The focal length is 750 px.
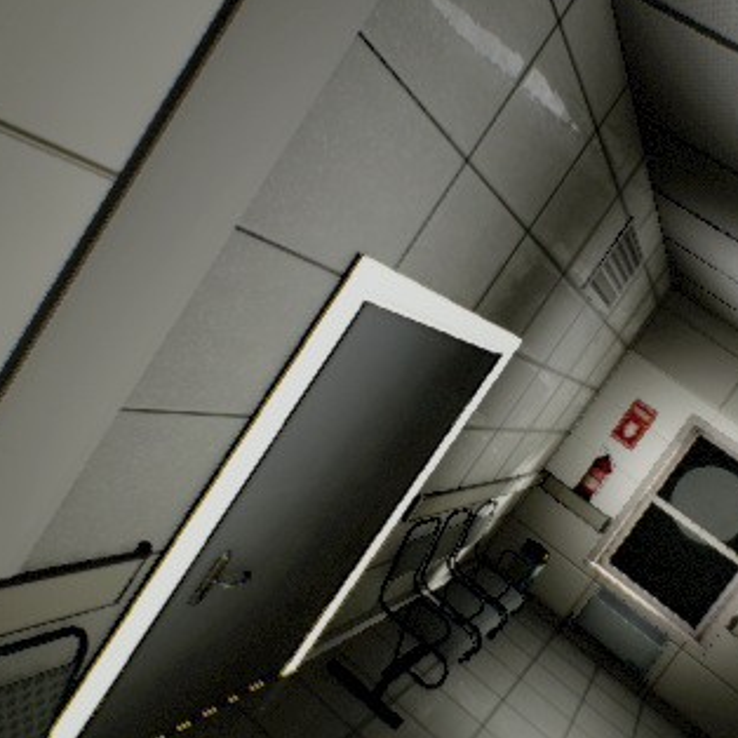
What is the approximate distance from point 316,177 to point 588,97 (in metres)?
1.39

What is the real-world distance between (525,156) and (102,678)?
2187mm

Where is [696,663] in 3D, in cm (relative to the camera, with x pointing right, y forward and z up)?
(299, 634, -271)

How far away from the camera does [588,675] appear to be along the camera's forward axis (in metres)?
6.33

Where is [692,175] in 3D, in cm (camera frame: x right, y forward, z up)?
(152, 335, 91)

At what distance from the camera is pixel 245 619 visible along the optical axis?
10.5ft

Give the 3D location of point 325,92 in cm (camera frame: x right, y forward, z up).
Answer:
(-8, 169, 59)

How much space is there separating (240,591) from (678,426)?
496cm

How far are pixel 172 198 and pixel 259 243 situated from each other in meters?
0.34

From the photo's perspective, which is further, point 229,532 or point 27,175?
point 229,532

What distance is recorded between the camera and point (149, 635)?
2.59 m

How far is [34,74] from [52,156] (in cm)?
14

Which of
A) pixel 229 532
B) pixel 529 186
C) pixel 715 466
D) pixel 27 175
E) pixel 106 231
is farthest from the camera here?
pixel 715 466

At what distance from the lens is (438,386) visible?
10.8 ft

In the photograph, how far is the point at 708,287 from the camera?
5511 mm

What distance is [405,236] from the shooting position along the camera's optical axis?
2316mm

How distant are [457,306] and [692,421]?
4.57m

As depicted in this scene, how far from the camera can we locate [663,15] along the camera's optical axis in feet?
7.20

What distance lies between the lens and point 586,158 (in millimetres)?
3062

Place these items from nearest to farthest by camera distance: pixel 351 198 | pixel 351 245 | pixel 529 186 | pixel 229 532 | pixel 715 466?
pixel 351 198, pixel 351 245, pixel 229 532, pixel 529 186, pixel 715 466

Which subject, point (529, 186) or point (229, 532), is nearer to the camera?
point (229, 532)

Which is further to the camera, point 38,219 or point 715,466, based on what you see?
point 715,466

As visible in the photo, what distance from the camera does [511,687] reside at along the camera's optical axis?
17.6 feet
